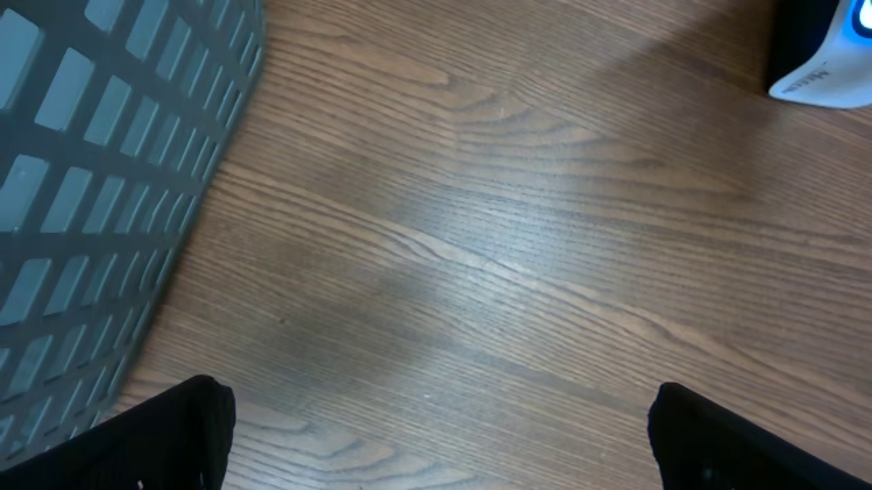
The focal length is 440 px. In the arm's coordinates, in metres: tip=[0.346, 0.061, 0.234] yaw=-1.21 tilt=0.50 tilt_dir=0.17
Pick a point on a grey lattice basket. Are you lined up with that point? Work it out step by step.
Grey lattice basket: pixel (131, 72)
Spot straight below the gripper: (403, 301)
Gap right in the image ≈ -0.110 m
Gap up in the image ≈ 0.101 m
Image right, in the arm's axes = (cos(yaw), sin(yaw)) = (cos(-1.21), sin(-1.21)) = (0.353, -0.936)
Image up, in the arm's axes = (-sin(yaw), cos(yaw)) = (0.936, 0.353)
Move = gap right × image right + gap up × image up = -0.110 × (0.353, -0.936) + 0.101 × (0.936, 0.353) = (0.056, 0.139) m
New position = tip + move = (0.346, 0.061) + (0.056, 0.139) = (0.402, 0.200) m
Distance to move = √(0.056² + 0.139²) = 0.150 m
Lined up (within 0.02 m)? 0.150 ≥ 0.02, so no
